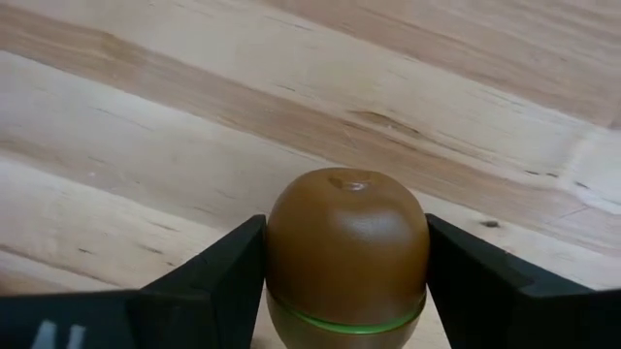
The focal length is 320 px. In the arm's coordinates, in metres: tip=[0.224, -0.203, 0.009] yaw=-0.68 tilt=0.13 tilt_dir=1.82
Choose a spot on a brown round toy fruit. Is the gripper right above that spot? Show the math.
Brown round toy fruit: pixel (347, 234)
Spot straight below the gripper: (346, 228)
Offset right in the picture ~ 0.001 m
Offset up in the picture ~ 0.012 m
Picture right, in the arm's axes = (cos(yaw), sin(yaw)) = (cos(-0.68), sin(-0.68)) = (0.778, -0.629)
Picture up, in the arm's axes = (-sin(yaw), cos(yaw)) = (0.629, 0.778)
Move = offset right * picture right + offset up * picture up = 0.001 * (0.778, -0.629) + 0.012 * (0.629, 0.778) = (0.008, 0.009) m
New position = tip + move = (0.224, -0.203) + (0.008, 0.009) = (0.232, -0.194) m
Distance to move = sqrt(0.008**2 + 0.009**2) = 0.012 m
Lined up (within 0.02 m)? 0.012 < 0.02, so yes
